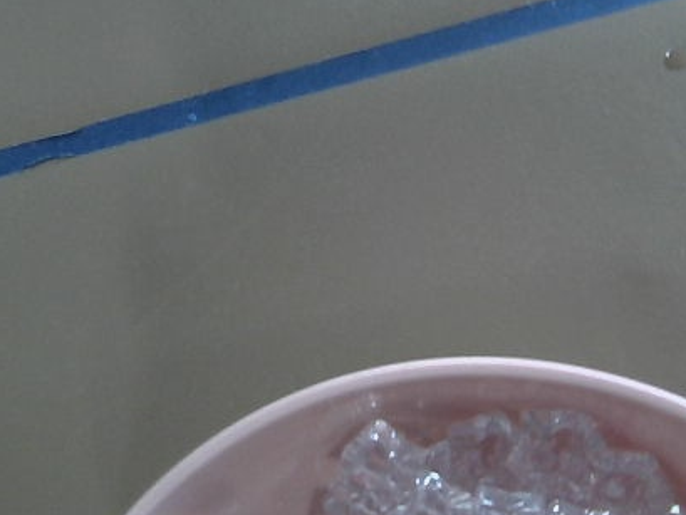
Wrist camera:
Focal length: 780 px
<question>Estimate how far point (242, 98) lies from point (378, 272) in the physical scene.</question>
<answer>7.7 centimeters</answer>
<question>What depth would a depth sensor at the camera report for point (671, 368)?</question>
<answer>24.2 centimeters</answer>
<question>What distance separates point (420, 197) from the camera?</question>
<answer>25.8 centimeters</answer>
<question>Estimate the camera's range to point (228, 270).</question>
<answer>26.8 centimeters</answer>
